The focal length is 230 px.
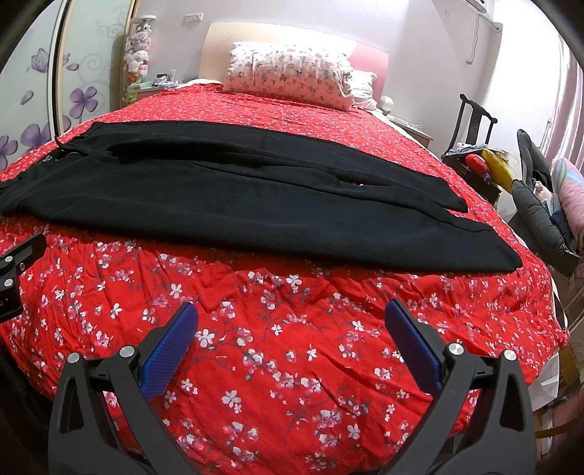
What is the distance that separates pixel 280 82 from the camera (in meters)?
0.92

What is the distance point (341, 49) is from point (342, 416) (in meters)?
1.99

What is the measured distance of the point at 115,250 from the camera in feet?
0.42

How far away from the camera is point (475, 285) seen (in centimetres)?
18.3

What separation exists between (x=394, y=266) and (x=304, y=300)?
0.265ft

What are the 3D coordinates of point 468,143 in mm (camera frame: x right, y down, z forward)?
(1433, -772, 1288)

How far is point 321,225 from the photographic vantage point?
0.21 metres

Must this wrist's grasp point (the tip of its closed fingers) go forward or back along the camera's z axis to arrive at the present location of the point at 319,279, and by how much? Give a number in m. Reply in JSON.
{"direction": "forward", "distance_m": 0.026}

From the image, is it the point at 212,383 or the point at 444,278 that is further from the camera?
the point at 444,278

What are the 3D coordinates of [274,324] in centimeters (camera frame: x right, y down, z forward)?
(-1.1, 5.2, 13.0)

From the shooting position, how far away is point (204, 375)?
0.09 meters

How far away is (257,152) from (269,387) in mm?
297

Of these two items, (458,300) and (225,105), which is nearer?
(458,300)

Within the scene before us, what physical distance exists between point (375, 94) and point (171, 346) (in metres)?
1.96

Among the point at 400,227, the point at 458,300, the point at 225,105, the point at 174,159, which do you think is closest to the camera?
the point at 458,300

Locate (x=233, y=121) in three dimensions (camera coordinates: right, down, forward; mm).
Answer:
(-154, -305, 520)

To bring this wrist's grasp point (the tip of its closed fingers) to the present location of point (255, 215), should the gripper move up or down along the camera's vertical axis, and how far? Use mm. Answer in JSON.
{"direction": "up", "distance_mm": 58}

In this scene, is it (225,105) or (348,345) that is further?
(225,105)

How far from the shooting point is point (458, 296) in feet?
0.56

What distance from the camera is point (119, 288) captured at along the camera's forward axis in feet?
0.37

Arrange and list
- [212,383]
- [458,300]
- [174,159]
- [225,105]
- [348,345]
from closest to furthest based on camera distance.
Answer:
[212,383], [348,345], [458,300], [174,159], [225,105]

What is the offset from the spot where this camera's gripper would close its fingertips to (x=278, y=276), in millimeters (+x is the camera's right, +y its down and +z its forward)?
(-10, -11, 21)

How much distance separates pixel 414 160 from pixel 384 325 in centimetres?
61.0

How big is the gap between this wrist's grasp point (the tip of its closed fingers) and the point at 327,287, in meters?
0.04

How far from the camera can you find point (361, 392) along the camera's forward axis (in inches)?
4.07

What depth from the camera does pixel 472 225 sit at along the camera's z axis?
1.023 ft

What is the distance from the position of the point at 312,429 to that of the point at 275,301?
84 millimetres
